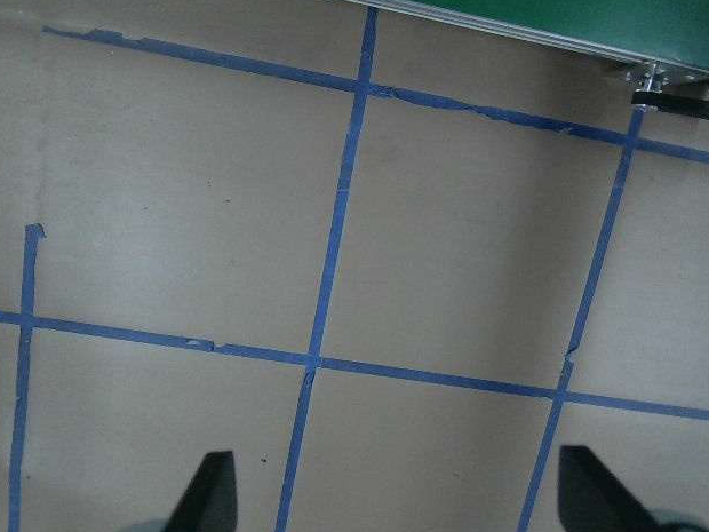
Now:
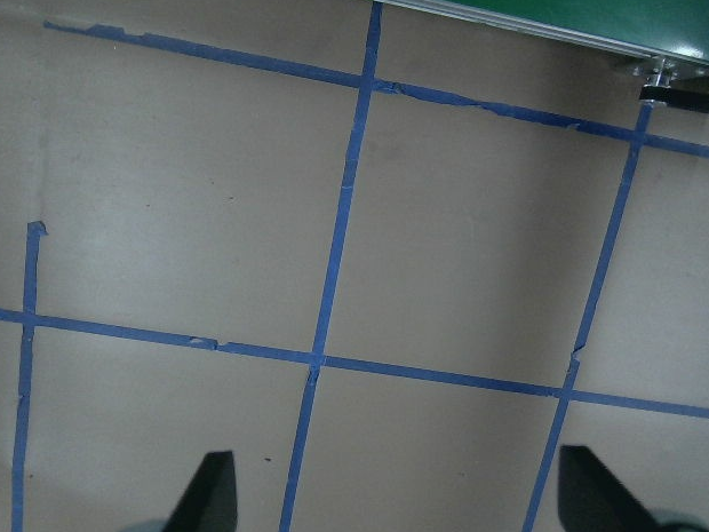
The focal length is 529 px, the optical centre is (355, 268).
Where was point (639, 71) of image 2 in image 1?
[631, 76]
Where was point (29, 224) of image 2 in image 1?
[27, 227]
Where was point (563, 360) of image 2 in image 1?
[557, 362]
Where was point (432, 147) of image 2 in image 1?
[427, 150]
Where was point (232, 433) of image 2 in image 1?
[229, 434]
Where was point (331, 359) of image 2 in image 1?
[326, 361]
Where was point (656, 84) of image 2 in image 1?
[648, 88]
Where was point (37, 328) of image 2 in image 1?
[34, 330]
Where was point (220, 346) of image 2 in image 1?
[216, 347]
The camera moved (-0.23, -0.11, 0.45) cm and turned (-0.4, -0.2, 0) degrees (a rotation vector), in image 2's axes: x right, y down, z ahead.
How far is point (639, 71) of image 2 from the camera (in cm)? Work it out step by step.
Same point in image 1: (631, 76)
Lens distortion: small
With the camera's turn undone = (631, 76) rotated by (0.4, 0.2, 0) degrees = (634, 71)
Shift in x = 634 − 639 = -5 px, too small to triangulate
Depth by eye ≈ 42.5 cm
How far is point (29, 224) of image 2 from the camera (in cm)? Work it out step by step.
Same point in image 1: (27, 227)
Lens distortion: small
With the camera's turn undone = (27, 227) rotated by (0.4, 0.2, 0) degrees = (29, 223)
Shift in y = 223 − 224 = -1 px, too small to triangulate
Depth by eye ≈ 43.1 cm
